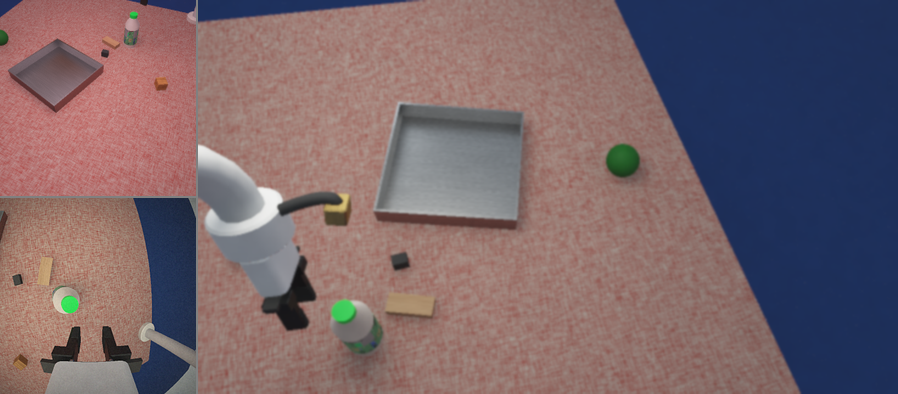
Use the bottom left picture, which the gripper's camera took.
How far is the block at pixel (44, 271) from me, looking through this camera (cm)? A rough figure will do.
about 29 cm
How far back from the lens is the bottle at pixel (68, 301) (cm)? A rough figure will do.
about 20 cm
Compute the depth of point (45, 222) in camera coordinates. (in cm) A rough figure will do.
about 28 cm
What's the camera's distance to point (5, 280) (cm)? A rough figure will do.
about 26 cm
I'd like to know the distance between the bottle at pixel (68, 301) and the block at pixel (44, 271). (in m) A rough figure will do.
about 0.15 m
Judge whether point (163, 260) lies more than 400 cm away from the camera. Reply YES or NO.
NO
